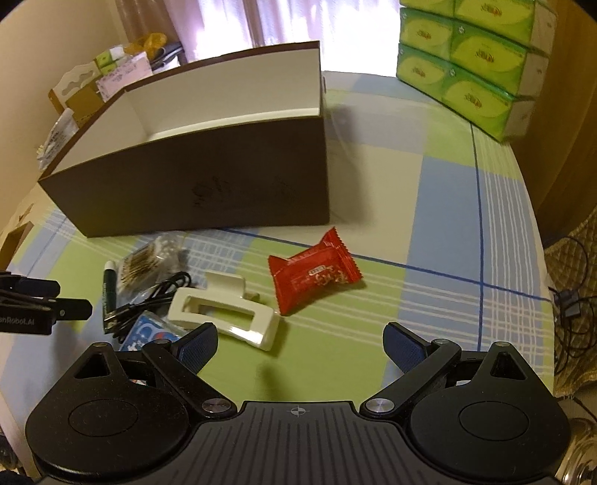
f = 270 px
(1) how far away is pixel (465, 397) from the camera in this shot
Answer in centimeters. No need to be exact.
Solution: Maybe 5 centimeters.
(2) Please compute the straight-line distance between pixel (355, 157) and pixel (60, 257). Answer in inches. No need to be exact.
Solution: I'd say 17 inches.
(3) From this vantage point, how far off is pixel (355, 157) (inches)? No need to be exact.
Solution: 13 inches, roughly.
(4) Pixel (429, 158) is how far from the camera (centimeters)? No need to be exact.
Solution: Somewhere near 31 centimeters.
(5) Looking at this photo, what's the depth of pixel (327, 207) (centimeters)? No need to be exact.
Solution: Somewhere near 25 centimeters.
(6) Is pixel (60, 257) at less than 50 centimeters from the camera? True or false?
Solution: true
